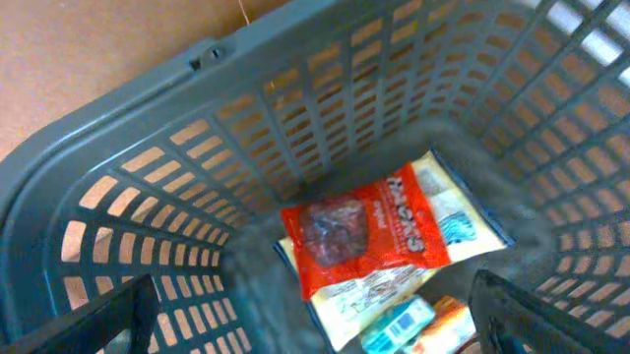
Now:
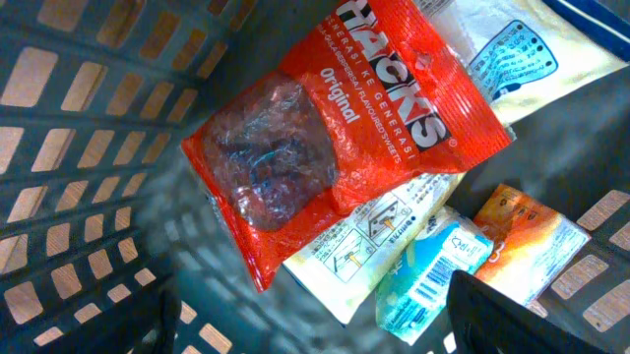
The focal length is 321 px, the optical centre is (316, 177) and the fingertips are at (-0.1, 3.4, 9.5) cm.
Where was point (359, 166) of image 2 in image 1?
[378, 250]
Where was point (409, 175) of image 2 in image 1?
[401, 262]
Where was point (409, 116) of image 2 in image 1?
[408, 234]
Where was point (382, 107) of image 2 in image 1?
[397, 226]
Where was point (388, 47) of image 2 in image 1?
[406, 202]
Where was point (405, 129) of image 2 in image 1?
[405, 239]
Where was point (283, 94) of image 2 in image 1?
[352, 205]
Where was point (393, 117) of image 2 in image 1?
[400, 232]
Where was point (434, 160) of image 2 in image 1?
[415, 258]
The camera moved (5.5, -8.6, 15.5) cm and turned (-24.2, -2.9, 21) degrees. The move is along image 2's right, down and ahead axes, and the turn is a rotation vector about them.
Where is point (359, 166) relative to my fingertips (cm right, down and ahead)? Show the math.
Same point in image 1: (378, 250)
Lens distortion: small
Without the rotation = (378, 250) rotated by (24.2, 2.9, -21) degrees = (393, 84)
Disparity in y = 84 - 166 = -82 px
Pixels from centre = 84 - 177 = -93 px
Depth = (focal length * move down - pixels from centre * move ahead) / disparity = (321 * (-8.6) - (-93) * 15.5) / (-82) = (-2760.6 - (-1441.5)) / (-82) = -1319.1 / (-82) = 16.1 cm
Right of the camera = (x - centre x) * depth / focal length = (359 - 316) * 16.1 / 321 = 2.2 cm
Down from the camera = (y - centre y) * depth / focal length = (166 - 177) * 16.1 / 321 = -0.6 cm
From the fingertips = (right, down, depth) - fingertips = (2.2, -0.6, 16.1) - (-0.1, 3.4, 9.5) = (2.3, -4.0, 6.6) cm
Would the fingertips close on that exact spot? no
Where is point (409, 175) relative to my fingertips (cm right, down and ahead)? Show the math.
Same point in image 1: (401, 262)
Lens distortion: small
Without the rotation = (401, 262) rotated by (24.2, 2.9, -21) degrees = (419, 87)
Disparity in y = 87 - 175 = -88 px
Pixels from centre = 87 - 177 = -90 px
Depth = (focal length * move down - pixels from centre * move ahead) / disparity = (321 * (-8.6) - (-90) * 15.5) / (-88) = (-2760.6 - (-1395)) / (-88) = -1365.6 / (-88) = 15.5 cm
Right of the camera = (x - centre x) * depth / focal length = (409 - 316) * 15.5 / 321 = 4.5 cm
Down from the camera = (y - centre y) * depth / focal length = (175 - 177) * 15.5 / 321 = -0.1 cm
From the fingertips = (right, down, depth) - fingertips = (4.5, -0.1, 15.5) - (-0.1, 3.4, 9.5) = (4.6, -3.5, 6.0) cm
Would the fingertips close on that exact spot? no
